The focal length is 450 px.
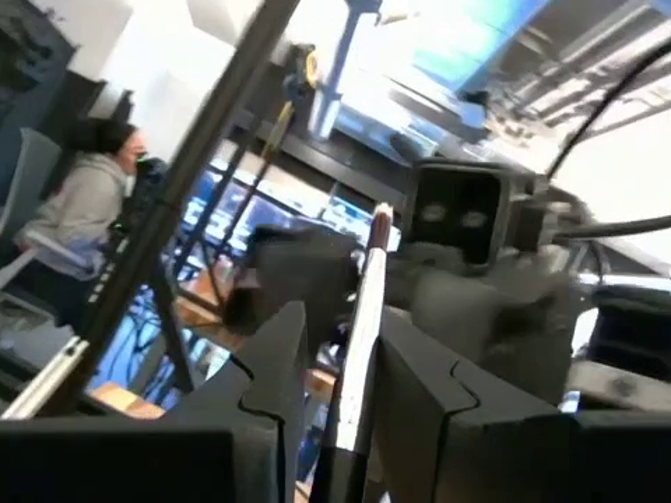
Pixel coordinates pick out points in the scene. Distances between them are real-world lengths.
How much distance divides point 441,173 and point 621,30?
257.3 centimetres

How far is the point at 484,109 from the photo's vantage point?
3032 millimetres

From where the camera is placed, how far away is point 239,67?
0.54m

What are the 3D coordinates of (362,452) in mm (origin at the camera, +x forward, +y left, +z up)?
(80, -5, -35)

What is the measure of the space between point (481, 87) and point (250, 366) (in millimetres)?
3146

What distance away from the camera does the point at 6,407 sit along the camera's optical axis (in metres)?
0.49

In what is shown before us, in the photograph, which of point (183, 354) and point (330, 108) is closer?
point (183, 354)

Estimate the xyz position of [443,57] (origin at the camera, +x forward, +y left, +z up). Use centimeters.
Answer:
(257.6, -60.1, 108.5)

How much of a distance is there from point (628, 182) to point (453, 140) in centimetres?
115.3

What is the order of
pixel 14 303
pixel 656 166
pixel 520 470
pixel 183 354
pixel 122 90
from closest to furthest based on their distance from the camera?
1. pixel 520 470
2. pixel 183 354
3. pixel 14 303
4. pixel 656 166
5. pixel 122 90

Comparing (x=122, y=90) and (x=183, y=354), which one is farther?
(x=122, y=90)

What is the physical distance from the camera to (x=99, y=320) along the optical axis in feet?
1.68

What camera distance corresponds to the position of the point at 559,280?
0.16 meters

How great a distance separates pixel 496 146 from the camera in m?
3.26

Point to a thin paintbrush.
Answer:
[373,266]

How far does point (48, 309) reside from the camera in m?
1.66

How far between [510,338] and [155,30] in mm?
3944

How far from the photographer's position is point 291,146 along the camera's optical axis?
376.5 centimetres
